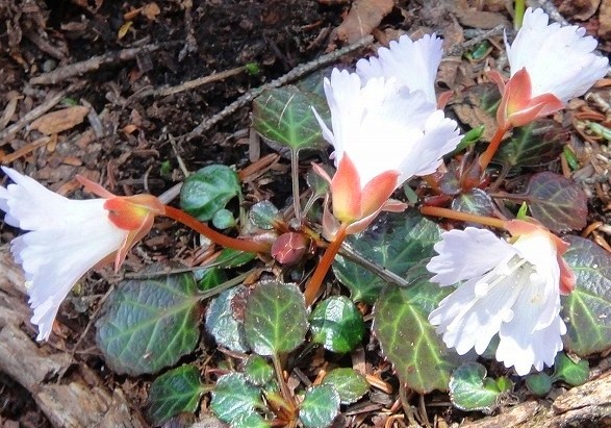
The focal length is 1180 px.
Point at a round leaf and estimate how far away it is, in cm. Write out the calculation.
Location: (413, 335)
Endpoints: (400, 287), (430, 391)
Size in the image = √((430 - 400)² + (391 - 287)²) = 108 px
True size ≈ 2.0 cm
Depth = focal length × true size / size in the image = 1180 × 2.0 / 108 = 21.9 cm
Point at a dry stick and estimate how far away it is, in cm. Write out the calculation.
Location: (276, 83)
Endpoints: (180, 137), (370, 35)
Size in the image = √((370 - 180)² + (137 - 35)²) = 216 px
True size ≈ 4.5 cm
Depth = focal length × true size / size in the image = 1180 × 4.5 / 216 = 24.6 cm
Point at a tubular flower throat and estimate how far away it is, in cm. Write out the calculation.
Location: (377, 146)
Endpoints: (348, 231), (400, 87)
Size in the image = √((400 - 348)² + (231 - 87)²) = 153 px
True size ≈ 2.6 cm
Depth = focal length × true size / size in the image = 1180 × 2.6 / 153 = 20.1 cm
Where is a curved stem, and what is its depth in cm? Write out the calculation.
Location: (214, 233)
Endpoints: (164, 212), (265, 252)
Size in the image = √((265 - 164)² + (252 - 212)²) = 109 px
True size ≈ 2.0 cm
Depth = focal length × true size / size in the image = 1180 × 2.0 / 109 = 21.7 cm
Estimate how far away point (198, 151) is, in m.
0.249
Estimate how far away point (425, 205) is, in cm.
23.2
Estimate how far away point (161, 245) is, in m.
0.243
